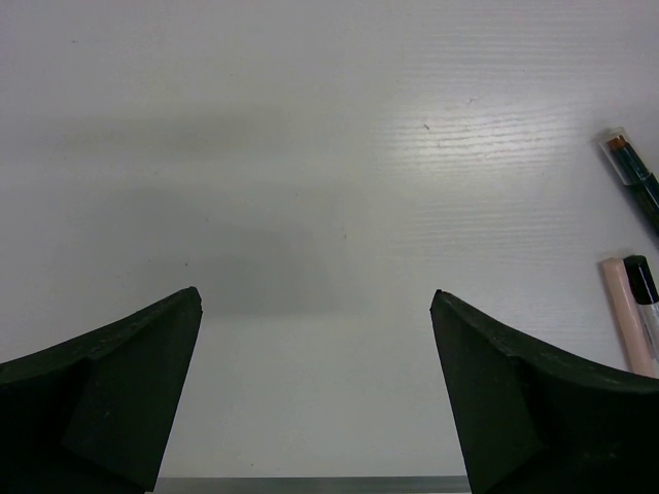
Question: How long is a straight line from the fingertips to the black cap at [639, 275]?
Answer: It measures 263 mm.

